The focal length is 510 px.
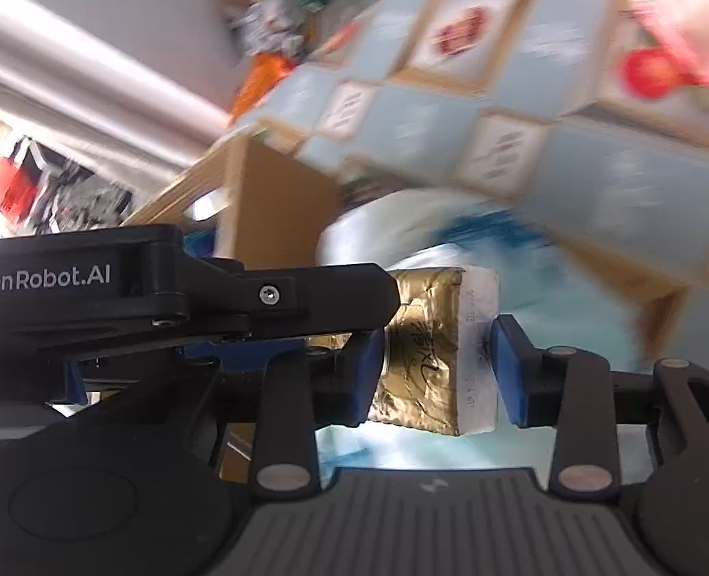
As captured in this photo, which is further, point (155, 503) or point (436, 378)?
point (436, 378)

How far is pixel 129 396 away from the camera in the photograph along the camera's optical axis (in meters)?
0.09

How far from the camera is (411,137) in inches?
17.20

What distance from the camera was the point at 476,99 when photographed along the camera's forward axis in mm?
393

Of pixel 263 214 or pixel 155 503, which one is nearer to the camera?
pixel 155 503

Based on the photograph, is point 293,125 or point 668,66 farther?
point 293,125

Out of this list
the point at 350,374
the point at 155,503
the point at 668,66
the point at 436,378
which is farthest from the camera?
the point at 668,66

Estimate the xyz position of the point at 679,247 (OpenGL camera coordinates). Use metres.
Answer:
(0.189, 0.019, -0.258)

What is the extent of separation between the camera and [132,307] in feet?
0.26

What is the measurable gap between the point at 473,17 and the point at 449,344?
403mm

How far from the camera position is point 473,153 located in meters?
0.38

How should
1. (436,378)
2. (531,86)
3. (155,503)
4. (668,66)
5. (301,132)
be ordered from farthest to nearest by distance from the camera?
(301,132) → (531,86) → (668,66) → (436,378) → (155,503)

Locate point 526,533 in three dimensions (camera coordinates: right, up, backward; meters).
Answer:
(0.018, -0.028, -0.051)

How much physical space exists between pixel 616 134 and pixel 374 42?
0.31 m

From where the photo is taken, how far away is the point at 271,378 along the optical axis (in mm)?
90

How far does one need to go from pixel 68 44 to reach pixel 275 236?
1637mm

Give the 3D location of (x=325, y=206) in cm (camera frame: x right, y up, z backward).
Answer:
(-2.7, 7.3, -46.5)

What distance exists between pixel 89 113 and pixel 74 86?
0.12m

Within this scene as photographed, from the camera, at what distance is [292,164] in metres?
0.44

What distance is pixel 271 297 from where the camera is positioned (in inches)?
4.06

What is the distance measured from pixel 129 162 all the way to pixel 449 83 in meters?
1.79

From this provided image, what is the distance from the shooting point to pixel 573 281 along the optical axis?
0.27m

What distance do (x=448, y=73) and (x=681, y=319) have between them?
0.29 metres
